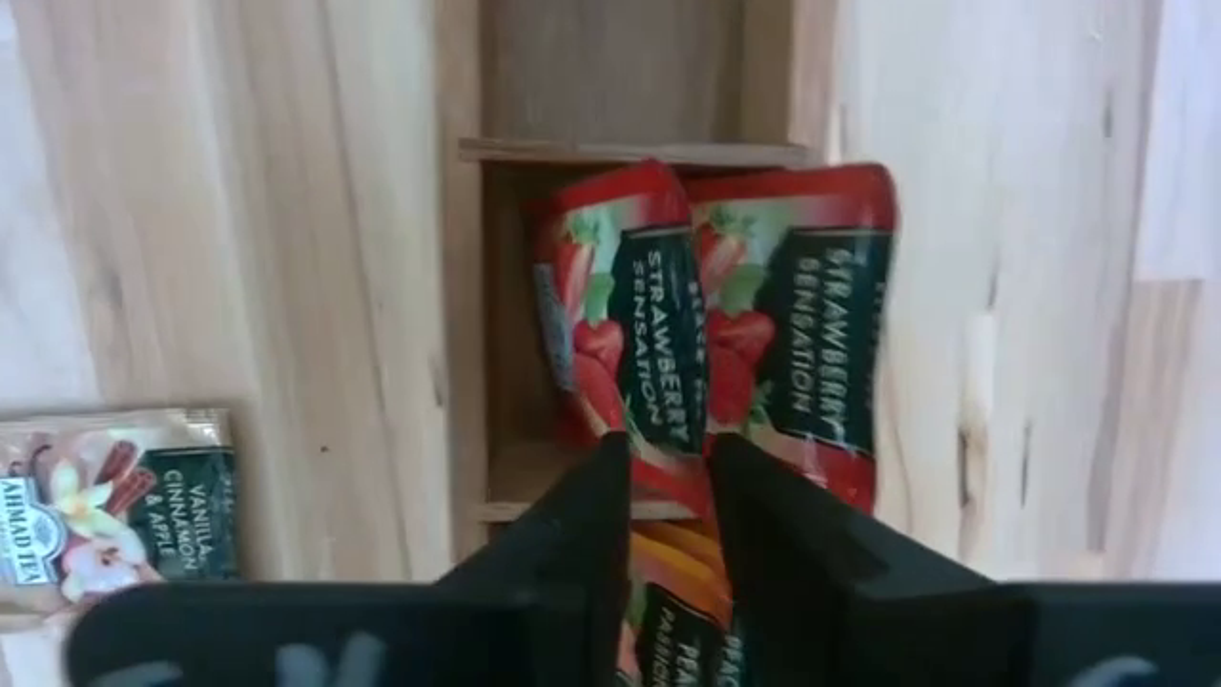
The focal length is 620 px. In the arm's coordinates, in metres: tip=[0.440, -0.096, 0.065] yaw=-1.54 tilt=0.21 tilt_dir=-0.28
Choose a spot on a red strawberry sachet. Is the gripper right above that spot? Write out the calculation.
Red strawberry sachet: at (617, 273)
Spot straight below the gripper: (662, 431)
Offset right in the picture ≈ -0.008 m
Offset up in the picture ≈ 0.030 m
Picture right, in the arm's axes = (cos(yaw), sin(yaw)) = (cos(-1.54), sin(-1.54)) = (0.031, -1.000)
Picture up, in the arm's axes = (-sin(yaw), cos(yaw)) = (1.000, 0.031)
Move = offset right × picture right + offset up × picture up = -0.008 × (0.031, -1.000) + 0.030 × (1.000, 0.031) = (0.030, 0.009) m
Target = tip + move = (0.440, -0.096) + (0.030, 0.009) = (0.470, -0.087) m
Length of the move = √(0.030² + 0.009²) = 0.031 m
Lined up (within 0.02 m)? 0.031 ≥ 0.02, so no
